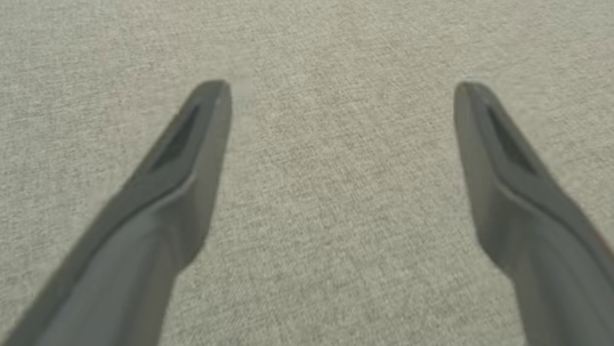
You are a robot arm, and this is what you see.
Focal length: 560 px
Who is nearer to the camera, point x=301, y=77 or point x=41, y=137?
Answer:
Closer: point x=41, y=137
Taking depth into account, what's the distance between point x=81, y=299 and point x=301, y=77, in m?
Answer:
They're about 0.183 meters apart.
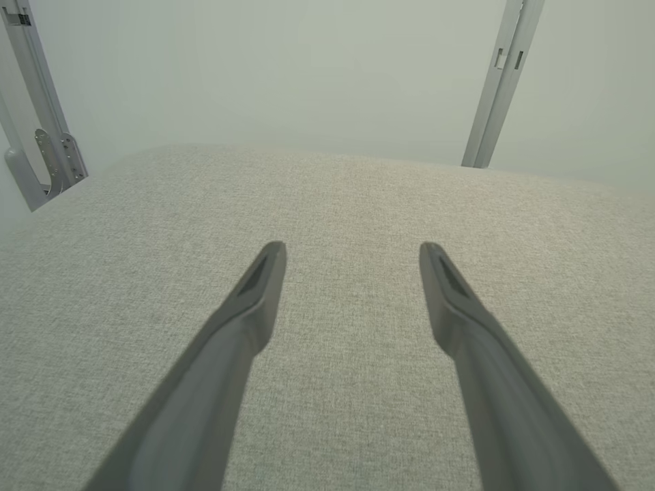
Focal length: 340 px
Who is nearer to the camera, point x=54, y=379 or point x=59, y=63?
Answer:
Closer: point x=54, y=379
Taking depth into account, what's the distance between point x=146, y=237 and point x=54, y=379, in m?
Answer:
They're about 0.131 meters apart.
